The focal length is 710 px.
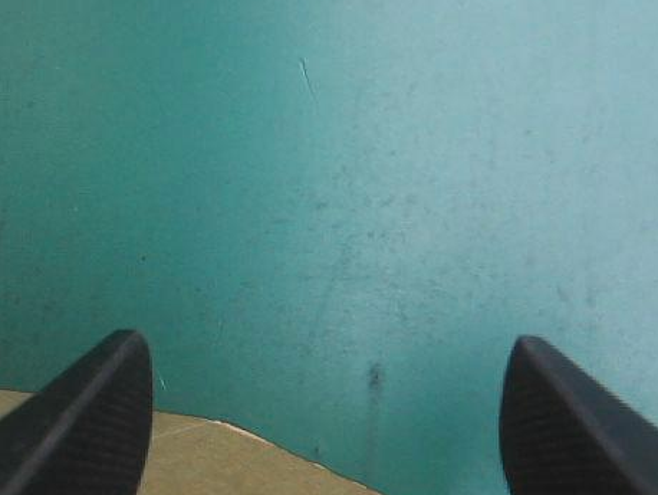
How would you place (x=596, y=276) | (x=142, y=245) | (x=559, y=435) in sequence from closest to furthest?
(x=559, y=435) < (x=596, y=276) < (x=142, y=245)

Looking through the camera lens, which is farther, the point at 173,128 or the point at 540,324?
the point at 173,128

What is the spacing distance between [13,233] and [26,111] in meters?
0.063

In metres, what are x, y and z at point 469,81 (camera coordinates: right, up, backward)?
(0.061, 0.073, -0.308)

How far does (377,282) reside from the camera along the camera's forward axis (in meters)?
0.304

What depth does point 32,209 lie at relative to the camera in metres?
0.349

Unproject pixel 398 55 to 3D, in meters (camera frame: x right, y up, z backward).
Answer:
(0.032, 0.087, -0.317)

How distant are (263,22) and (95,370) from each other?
0.265 metres

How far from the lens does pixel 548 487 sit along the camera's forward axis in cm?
10.4

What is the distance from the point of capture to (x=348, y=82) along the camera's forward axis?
0.321 meters

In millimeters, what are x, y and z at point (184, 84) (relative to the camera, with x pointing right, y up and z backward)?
(-70, 79, -340)

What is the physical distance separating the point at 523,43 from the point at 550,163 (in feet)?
0.179

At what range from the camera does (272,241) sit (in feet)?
1.043

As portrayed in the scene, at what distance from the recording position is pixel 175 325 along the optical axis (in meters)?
0.322

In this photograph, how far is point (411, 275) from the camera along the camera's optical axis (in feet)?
0.989

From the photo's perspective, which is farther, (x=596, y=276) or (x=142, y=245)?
(x=142, y=245)

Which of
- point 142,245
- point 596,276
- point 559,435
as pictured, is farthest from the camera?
point 142,245

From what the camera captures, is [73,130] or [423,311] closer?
[423,311]

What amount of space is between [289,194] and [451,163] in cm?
7.3

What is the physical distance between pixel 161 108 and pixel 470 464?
0.211 metres

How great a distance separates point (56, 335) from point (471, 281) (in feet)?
0.630

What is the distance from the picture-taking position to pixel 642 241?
0.927 feet

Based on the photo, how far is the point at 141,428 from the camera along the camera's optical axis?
117mm
